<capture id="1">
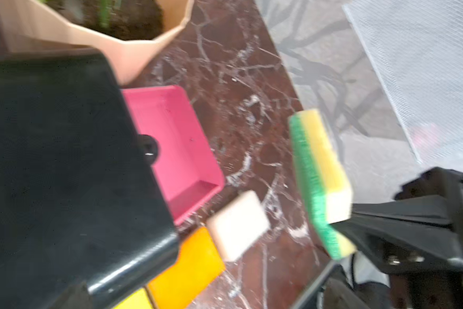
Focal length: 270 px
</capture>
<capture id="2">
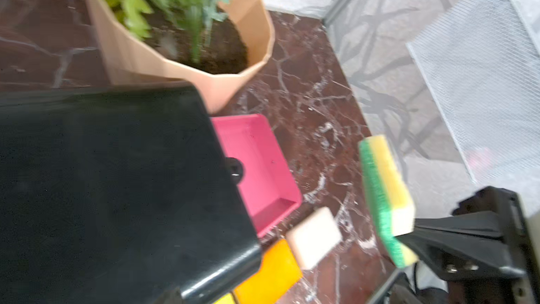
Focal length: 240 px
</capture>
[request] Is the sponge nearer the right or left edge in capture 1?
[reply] right
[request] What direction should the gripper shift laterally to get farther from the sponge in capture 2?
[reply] left
